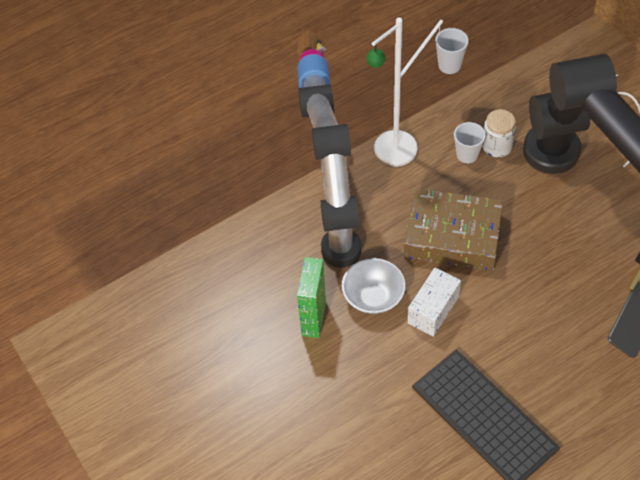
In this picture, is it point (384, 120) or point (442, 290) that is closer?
point (442, 290)

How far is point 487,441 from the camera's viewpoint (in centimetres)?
230.5

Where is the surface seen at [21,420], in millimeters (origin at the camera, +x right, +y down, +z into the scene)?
(-831, 503, 3146)

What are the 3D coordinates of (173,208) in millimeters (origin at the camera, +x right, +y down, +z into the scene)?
(-457, -98, 3521)

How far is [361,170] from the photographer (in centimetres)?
271.2

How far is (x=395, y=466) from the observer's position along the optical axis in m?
2.30

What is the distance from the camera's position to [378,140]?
8.996ft

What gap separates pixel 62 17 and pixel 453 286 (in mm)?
2151

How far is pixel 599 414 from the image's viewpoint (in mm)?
2343

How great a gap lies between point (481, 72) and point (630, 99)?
1026mm

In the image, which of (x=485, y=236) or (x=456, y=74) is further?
(x=456, y=74)

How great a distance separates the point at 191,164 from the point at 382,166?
3.476ft

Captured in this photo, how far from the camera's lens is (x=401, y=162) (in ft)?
8.87

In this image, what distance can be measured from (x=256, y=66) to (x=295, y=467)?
1859 millimetres

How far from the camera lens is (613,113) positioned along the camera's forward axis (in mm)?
2354

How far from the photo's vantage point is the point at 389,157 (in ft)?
8.90

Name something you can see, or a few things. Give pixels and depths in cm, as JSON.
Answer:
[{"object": "box", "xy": [434, 301], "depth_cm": 242.3}]

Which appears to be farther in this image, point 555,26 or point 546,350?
point 555,26
